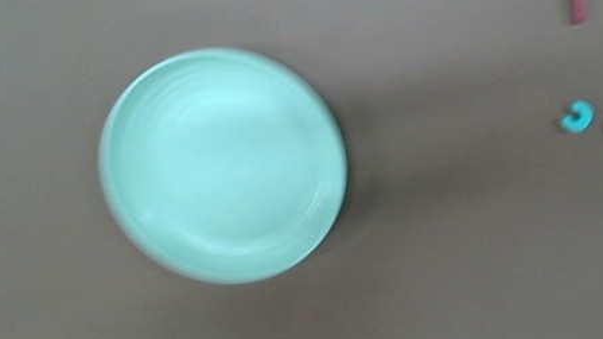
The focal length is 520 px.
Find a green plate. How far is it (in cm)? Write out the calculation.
Position in the image: (222, 158)
Edges: (136, 79), (310, 252)
Size in the image = sqrt((310 - 136)^2 + (252 - 79)^2) = 245 px
Actual size ≈ 19.7 cm
Distance = focal length * actual size / size in the image = 520 * 19.7 / 245 = 41.8 cm
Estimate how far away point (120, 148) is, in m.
0.425
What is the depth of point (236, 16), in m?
0.415
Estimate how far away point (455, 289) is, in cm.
49.1
